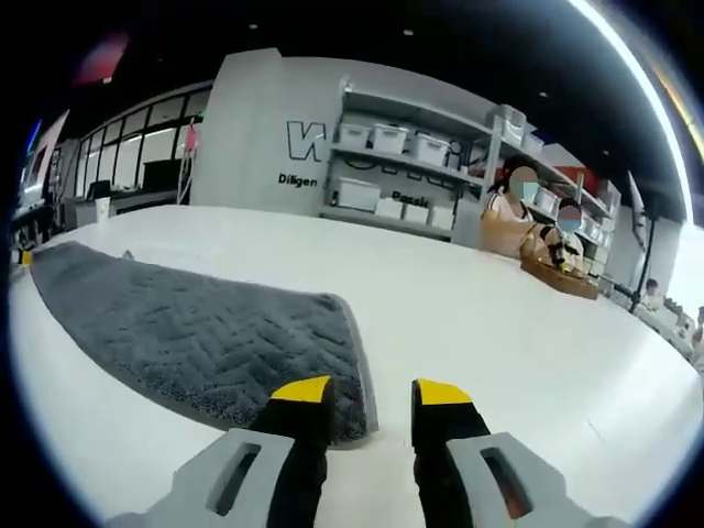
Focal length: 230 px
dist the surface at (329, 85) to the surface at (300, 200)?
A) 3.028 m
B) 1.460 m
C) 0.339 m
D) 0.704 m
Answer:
B)
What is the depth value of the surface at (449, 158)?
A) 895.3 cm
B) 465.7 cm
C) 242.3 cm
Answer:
C)
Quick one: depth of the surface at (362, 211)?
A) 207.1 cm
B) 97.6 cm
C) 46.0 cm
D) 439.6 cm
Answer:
A)
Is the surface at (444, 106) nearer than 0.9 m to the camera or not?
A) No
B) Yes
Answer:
A)
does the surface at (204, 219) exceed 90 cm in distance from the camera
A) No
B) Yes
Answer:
A)
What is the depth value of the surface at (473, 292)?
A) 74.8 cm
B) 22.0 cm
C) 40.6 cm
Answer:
C)
